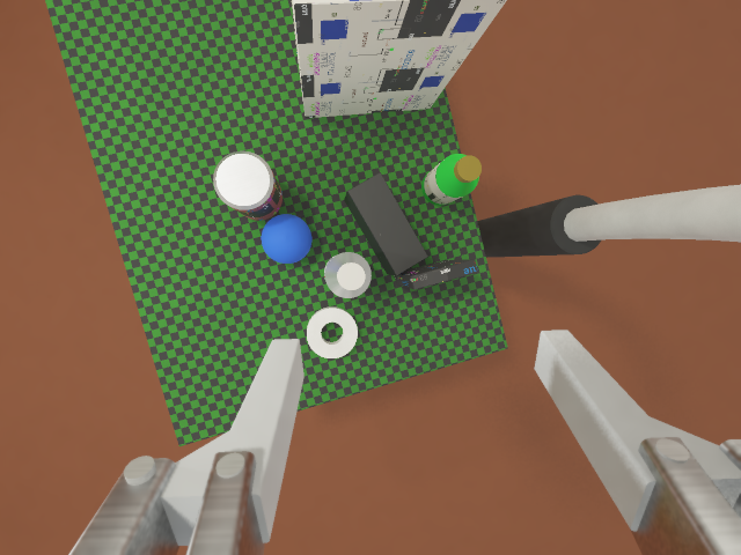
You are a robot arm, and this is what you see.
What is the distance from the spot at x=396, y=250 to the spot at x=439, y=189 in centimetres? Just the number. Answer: 10
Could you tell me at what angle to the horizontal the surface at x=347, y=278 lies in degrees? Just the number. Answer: 0
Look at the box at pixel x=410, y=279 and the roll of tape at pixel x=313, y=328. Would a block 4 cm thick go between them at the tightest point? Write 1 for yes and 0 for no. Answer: 1
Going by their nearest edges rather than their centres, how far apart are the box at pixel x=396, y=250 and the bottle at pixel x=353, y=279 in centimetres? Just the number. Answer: 3
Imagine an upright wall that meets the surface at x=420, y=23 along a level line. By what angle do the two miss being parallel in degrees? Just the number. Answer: 0
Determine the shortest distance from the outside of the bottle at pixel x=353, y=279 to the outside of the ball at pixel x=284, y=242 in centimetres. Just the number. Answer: 3
